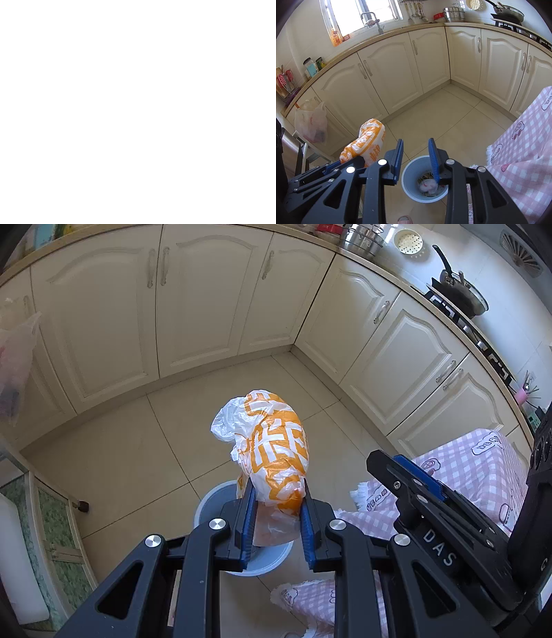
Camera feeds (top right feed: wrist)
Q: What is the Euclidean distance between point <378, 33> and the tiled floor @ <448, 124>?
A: 129.1 cm
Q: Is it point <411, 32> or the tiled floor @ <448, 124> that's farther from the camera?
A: The tiled floor @ <448, 124>
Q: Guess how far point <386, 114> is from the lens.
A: 102.3 cm
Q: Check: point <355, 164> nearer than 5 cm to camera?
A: No
